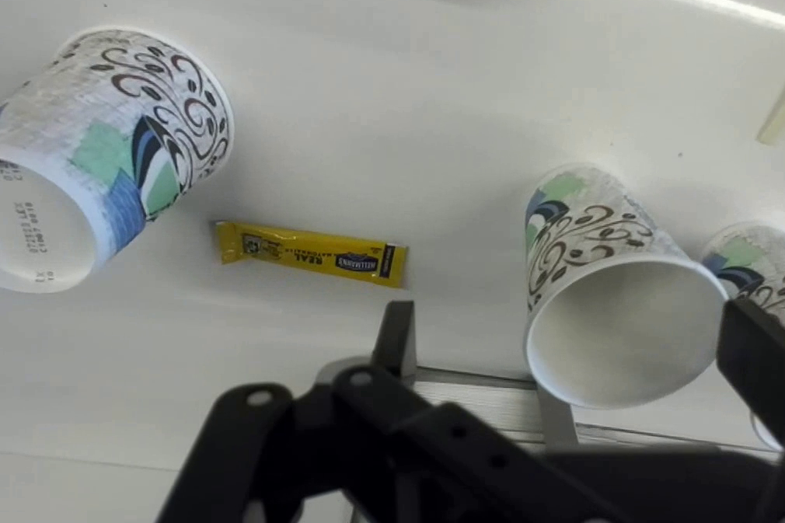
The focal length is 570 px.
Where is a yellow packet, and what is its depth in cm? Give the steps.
Location: (313, 254)
Endpoints: (216, 239), (405, 267)
Size in pixels = √((405 - 216)² + (267 - 239)²) = 191 px
Actual size ≈ 11.3 cm
Depth = focal length · actual size / size in pixels = 570 · 11.3 / 191 = 33.7 cm
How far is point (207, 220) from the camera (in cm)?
33.9
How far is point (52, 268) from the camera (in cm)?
22.6
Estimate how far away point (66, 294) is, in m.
0.367
